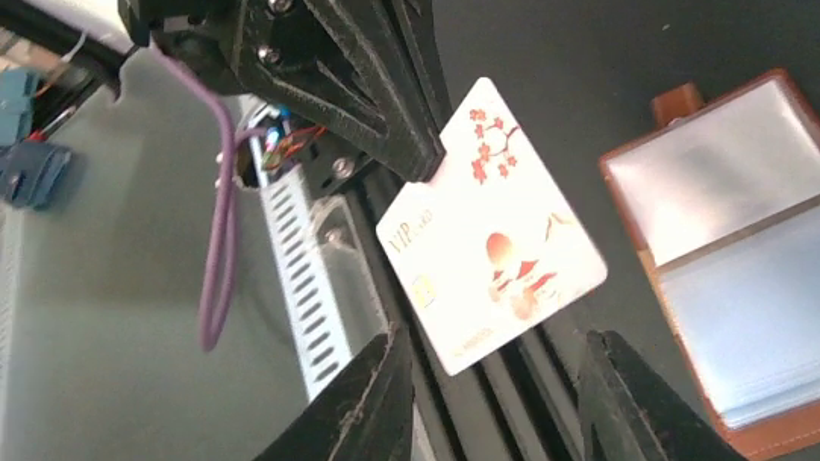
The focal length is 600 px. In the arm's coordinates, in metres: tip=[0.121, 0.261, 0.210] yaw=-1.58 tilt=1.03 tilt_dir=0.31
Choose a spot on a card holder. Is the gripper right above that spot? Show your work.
Card holder: at (743, 182)
Spot straight below the gripper: (716, 430)
Offset right in the image ≈ 0.032 m
Offset up in the image ≈ 0.105 m
Image right, in the arm's axes = (cos(yaw), sin(yaw)) = (cos(-1.58), sin(-1.58)) = (-0.009, -1.000)
Image up, in the arm's axes = (-sin(yaw), cos(yaw)) = (1.000, -0.009)
Move = offset right * image right + offset up * image up = 0.032 * (-0.009, -1.000) + 0.105 * (1.000, -0.009) = (0.105, -0.033) m
Goal = tip + move = (0.121, 0.261) + (0.105, -0.033) = (0.226, 0.228) m
Distance to move = sqrt(0.105^2 + (-0.033)^2) = 0.110 m
Lined up (within 0.02 m)? 0.110 >= 0.02, so no
